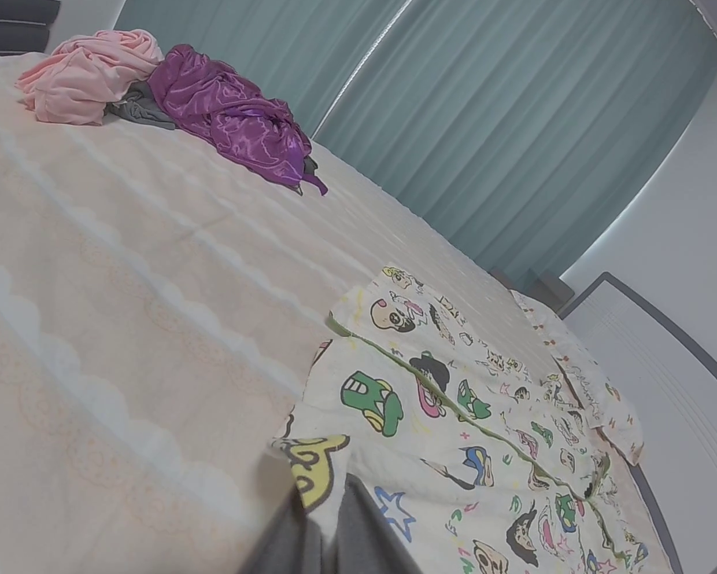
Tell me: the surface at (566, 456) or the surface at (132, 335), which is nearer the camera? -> surface at (132, 335)
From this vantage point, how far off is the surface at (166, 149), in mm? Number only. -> 312
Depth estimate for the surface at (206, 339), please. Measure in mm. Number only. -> 150
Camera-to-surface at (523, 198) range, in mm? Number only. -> 1565
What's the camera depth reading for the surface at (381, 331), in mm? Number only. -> 257
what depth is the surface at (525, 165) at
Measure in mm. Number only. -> 1487
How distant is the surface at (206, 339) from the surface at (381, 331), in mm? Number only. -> 150
